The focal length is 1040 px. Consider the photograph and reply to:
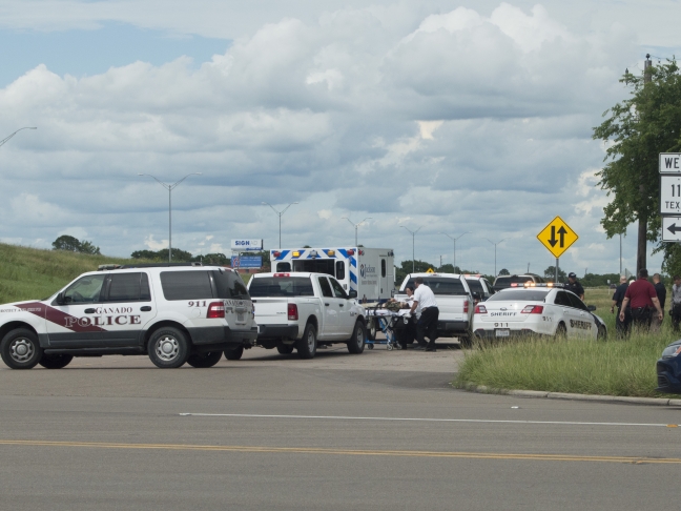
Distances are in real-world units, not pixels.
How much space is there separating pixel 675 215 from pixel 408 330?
39.6ft

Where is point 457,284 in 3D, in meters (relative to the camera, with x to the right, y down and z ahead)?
(3.21, 0.79, 28.62)

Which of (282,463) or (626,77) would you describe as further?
(626,77)

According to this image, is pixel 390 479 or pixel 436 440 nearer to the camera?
pixel 390 479

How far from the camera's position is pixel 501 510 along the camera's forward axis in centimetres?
704

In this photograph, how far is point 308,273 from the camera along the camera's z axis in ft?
79.3

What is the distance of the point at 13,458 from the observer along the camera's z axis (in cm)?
926

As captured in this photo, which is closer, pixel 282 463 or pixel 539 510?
pixel 539 510

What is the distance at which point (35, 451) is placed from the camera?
969 cm

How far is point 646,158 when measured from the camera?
32.4m

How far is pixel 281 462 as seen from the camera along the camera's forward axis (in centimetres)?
900

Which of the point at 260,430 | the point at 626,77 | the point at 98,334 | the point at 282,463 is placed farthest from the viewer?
the point at 626,77

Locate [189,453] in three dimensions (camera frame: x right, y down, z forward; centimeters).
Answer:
(-138, 181, 952)

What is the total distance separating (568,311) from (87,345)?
34.4 feet

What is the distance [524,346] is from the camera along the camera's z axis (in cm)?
1779

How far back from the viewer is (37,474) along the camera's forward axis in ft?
27.8

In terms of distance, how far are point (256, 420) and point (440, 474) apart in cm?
403

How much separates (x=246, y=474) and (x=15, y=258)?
63.4 metres

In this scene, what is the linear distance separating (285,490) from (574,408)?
6.91 m

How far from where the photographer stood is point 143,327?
66.1ft

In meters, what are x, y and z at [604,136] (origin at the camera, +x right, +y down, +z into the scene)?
(8.74, -3.94, 34.48)

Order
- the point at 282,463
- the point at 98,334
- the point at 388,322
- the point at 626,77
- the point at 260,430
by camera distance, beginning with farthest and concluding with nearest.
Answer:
1. the point at 626,77
2. the point at 388,322
3. the point at 98,334
4. the point at 260,430
5. the point at 282,463

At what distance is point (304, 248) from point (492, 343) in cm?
1402
